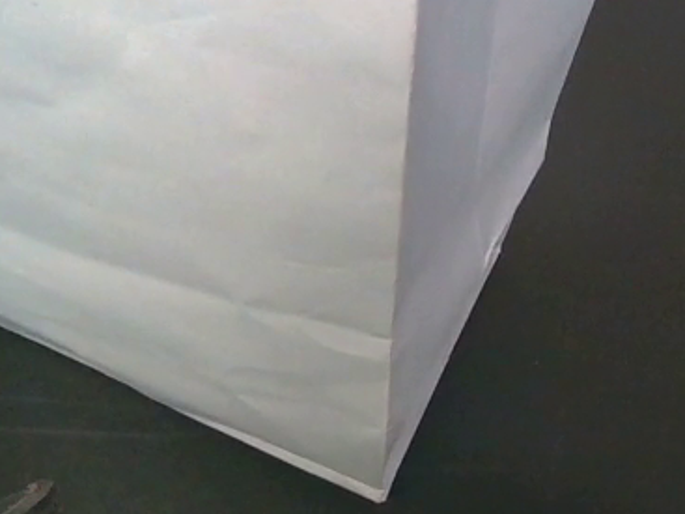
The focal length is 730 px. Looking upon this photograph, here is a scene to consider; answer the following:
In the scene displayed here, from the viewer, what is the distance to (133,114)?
11.8 centimetres

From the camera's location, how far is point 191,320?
0.165 m

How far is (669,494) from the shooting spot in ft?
0.727

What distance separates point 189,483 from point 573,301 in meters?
0.146

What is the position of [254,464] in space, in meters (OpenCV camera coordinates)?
(-0.027, 0.065, 0.228)

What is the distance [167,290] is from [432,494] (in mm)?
112

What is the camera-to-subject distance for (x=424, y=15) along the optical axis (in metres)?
0.093

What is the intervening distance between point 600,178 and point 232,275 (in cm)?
20.1

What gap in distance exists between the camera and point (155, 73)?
0.109 metres

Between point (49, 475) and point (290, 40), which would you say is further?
point (49, 475)

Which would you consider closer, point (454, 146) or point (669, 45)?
point (454, 146)

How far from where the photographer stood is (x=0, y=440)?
0.233 metres

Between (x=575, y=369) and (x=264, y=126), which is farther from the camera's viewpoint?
(x=575, y=369)

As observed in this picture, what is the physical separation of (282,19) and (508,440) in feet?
0.572

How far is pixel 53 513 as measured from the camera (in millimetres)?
95

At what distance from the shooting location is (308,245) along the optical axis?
0.422ft

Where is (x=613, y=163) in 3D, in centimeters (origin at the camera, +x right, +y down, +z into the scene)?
(11.3, -3.9, 30.0)

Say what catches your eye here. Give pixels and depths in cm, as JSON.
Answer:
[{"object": "light-blue paper bag", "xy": [170, 107], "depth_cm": 11.4}]
